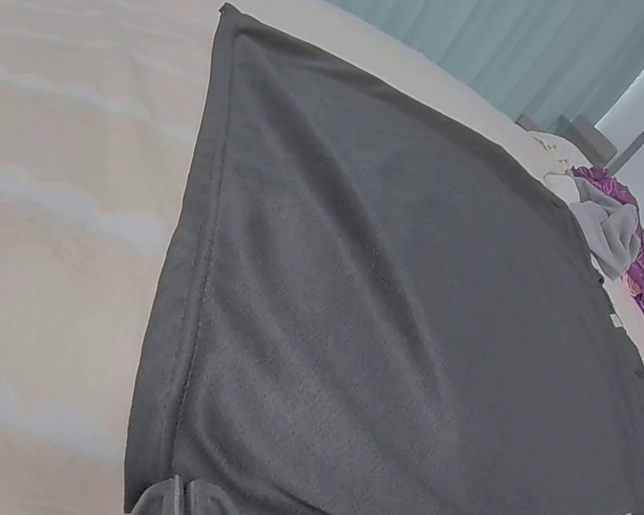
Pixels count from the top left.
(1) If I'm looking through this camera, how far away is point (x=313, y=137)?
A: 22.2 centimetres
B: 14.3 centimetres
C: 9.2 centimetres
Solution: A
(2) How far does point (x=202, y=457) lie from the point of view of this shot?
A: 2.1 centimetres
B: 8.6 centimetres
C: 3.4 centimetres
D: 5.4 centimetres
Solution: B
(3) For this image, determine the depth of point (x=272, y=412).
A: 27.0 centimetres
B: 10.4 centimetres
C: 43.5 centimetres
D: 16.7 centimetres
Solution: B
